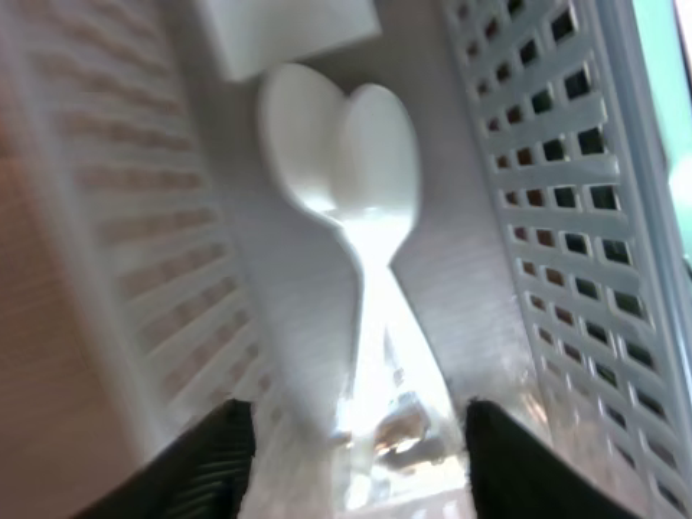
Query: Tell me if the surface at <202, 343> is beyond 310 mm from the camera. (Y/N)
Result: N
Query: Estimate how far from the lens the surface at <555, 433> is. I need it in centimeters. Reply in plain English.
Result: Measured from the camera, the surface at <555, 433> is 19.4 cm away.
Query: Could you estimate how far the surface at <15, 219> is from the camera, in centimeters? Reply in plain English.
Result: The surface at <15, 219> has a depth from the camera of 19.3 cm.
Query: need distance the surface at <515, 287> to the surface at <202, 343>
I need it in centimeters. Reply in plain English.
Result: The segment joining the surface at <515, 287> and the surface at <202, 343> has a length of 12.4 cm.
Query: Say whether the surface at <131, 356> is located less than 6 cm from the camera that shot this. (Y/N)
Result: N
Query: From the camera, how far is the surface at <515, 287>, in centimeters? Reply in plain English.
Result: The surface at <515, 287> sits 19.1 cm from the camera.
